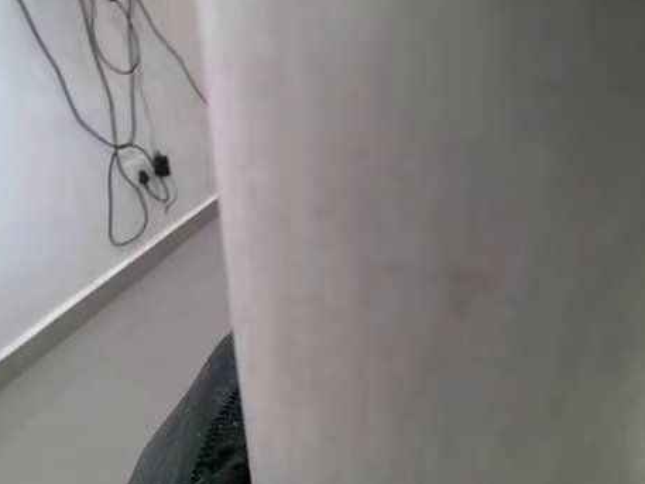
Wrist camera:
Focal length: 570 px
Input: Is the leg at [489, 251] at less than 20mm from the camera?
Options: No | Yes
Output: No
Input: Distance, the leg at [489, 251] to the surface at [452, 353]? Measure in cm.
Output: 1.0cm
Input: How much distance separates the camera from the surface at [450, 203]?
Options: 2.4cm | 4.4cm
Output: 4.4cm
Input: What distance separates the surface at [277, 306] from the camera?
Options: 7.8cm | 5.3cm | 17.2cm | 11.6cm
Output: 5.3cm
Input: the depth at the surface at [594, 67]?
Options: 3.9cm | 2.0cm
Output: 3.9cm
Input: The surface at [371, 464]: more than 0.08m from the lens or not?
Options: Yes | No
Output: No
